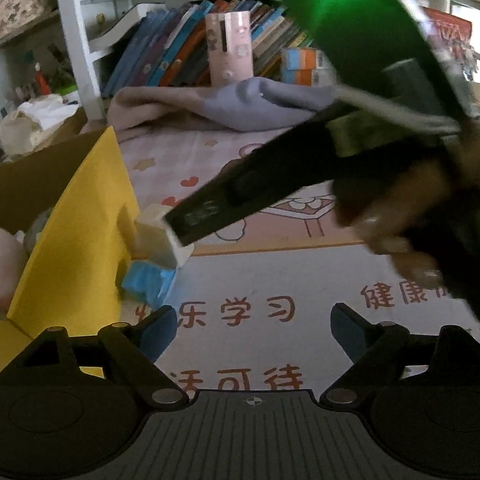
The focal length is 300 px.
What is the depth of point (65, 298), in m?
0.157
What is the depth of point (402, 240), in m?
0.113
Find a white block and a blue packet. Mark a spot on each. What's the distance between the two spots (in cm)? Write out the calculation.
White block: pixel (159, 237), depth ≈ 24.8 cm
Blue packet: pixel (147, 282), depth ≈ 23.9 cm
Offset in the image plane ≈ 3.9 cm
Depth offset = 24.8 - 23.9 = 0.9 cm
Distance = √(offset in the image plane² + depth offset²) = √(3.9² + 0.9²) = 4.0 cm
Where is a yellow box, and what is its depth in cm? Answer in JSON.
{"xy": [71, 221], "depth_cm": 17.7}
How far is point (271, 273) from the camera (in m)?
0.267
